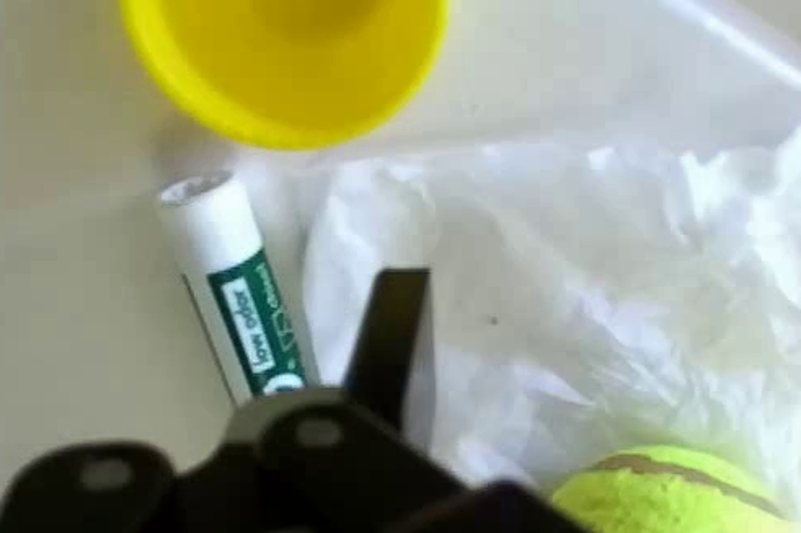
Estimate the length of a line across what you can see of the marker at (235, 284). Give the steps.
Physical size ≈ 1.8 cm
Edges: (192, 299), (273, 272)
Size in pixels = √((273 − 192)² + (299 − 272)²) = 85 px
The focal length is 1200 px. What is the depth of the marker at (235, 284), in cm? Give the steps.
Depth = focal length × physical size ÷ size in pixels = 1200 × 1.8 ÷ 85 = 25.4 cm
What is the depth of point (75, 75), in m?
0.26
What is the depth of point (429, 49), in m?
0.22
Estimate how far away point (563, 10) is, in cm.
25.0
